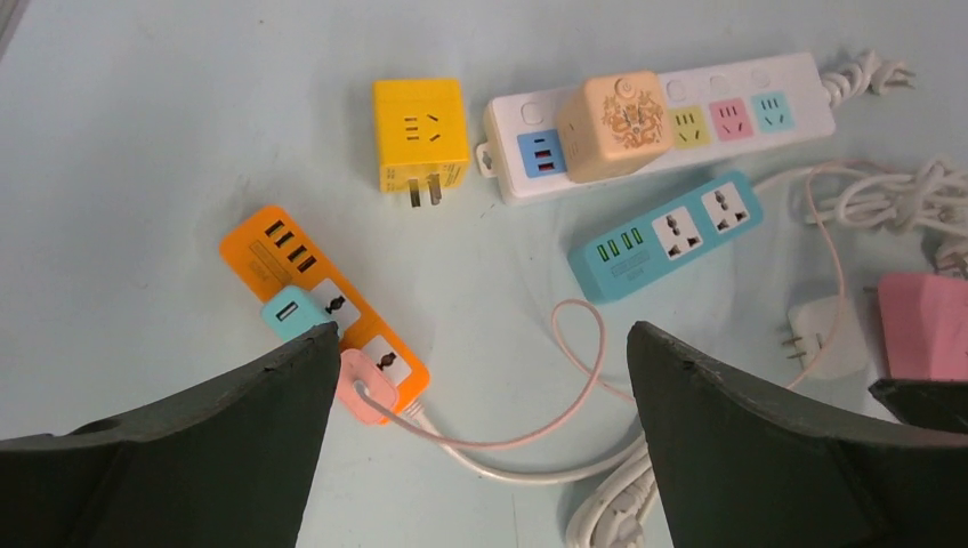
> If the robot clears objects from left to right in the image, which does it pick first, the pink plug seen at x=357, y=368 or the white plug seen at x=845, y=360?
the pink plug
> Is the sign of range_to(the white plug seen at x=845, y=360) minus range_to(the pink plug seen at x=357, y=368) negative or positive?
positive
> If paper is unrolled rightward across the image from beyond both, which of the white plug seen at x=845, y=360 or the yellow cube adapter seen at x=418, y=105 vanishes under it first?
the yellow cube adapter
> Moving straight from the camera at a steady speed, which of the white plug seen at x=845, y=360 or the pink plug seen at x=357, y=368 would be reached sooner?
the pink plug
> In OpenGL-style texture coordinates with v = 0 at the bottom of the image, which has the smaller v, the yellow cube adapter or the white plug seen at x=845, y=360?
the white plug
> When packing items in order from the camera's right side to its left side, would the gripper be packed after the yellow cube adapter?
no
